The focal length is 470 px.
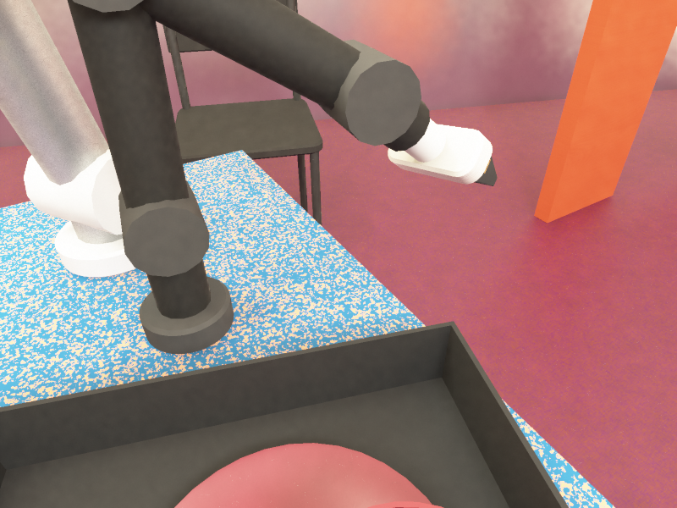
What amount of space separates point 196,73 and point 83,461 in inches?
95.32

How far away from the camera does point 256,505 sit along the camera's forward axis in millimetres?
363

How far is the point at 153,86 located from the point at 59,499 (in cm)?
33.4

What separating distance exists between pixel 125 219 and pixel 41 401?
15.9 centimetres

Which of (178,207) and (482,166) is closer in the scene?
(178,207)

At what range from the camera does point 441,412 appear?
1.429 ft

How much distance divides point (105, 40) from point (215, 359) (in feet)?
1.009

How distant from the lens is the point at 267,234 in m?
0.677

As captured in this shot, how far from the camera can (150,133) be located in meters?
0.379

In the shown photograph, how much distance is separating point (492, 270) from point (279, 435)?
1.340 metres

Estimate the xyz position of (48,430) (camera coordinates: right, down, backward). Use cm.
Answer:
(-23.3, 14.2, -38.2)

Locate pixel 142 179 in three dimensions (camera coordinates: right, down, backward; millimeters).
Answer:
(-164, -63, -397)

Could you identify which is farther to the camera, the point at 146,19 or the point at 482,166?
the point at 482,166

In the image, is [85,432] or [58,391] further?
[58,391]

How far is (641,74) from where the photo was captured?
165.7 centimetres

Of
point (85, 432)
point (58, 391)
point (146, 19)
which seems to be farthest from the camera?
point (58, 391)

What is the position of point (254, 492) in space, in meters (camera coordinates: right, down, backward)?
(-0.065, 0.185, -0.369)

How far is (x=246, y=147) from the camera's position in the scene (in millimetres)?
1352

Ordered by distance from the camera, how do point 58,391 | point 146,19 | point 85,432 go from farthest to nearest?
point 58,391 > point 85,432 > point 146,19

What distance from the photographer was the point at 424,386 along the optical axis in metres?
0.459

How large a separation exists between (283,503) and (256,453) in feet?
0.147

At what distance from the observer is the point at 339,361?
1.369ft

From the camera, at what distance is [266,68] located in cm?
38.1
